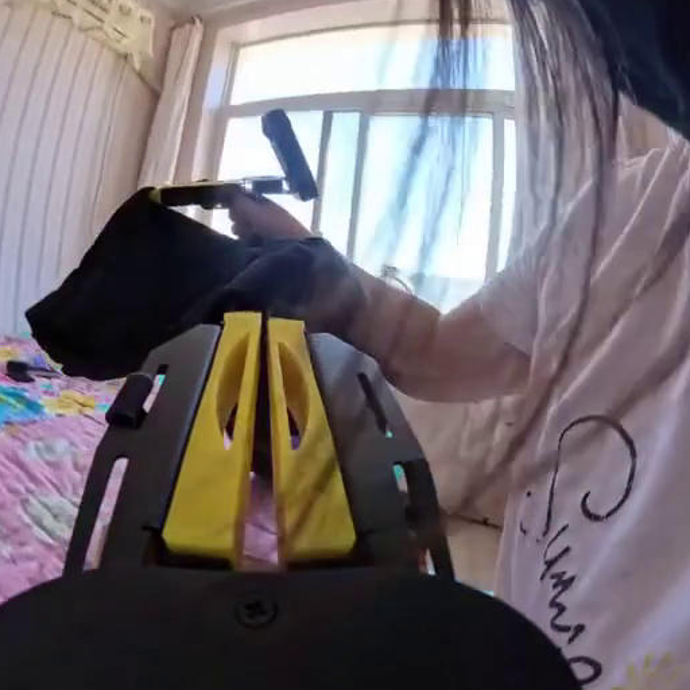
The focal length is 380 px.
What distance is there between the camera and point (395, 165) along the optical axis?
2473 millimetres

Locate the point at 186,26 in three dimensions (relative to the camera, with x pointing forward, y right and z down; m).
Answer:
(2.416, -1.275, -2.826)

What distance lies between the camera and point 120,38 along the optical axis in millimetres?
1882

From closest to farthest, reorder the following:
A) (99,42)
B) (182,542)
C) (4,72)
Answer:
(182,542) < (4,72) < (99,42)

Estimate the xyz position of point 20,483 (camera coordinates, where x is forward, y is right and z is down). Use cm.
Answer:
(72.8, -82.8, 39.3)

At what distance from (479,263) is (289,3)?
255.0 cm

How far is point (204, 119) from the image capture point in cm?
264.8

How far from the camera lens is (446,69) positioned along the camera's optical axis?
2.252m

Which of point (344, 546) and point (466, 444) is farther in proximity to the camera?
point (466, 444)

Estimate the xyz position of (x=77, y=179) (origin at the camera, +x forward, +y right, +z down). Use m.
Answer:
(2.159, -1.932, -1.212)

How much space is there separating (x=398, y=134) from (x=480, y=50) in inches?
35.01

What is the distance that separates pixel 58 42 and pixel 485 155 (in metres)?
3.092

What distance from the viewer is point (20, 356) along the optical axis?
158.6cm

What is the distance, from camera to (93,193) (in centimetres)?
231.9

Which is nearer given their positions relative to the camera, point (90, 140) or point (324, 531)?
point (324, 531)

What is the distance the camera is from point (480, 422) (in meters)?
2.187

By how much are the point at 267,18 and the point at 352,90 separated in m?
1.024

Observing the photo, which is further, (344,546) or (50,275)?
(50,275)

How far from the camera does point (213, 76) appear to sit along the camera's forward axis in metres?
2.609

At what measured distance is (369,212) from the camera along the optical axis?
2.555 m

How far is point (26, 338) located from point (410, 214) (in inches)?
105.96

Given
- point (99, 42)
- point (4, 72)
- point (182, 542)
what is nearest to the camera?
point (182, 542)

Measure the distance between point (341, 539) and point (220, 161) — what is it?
10.957 feet
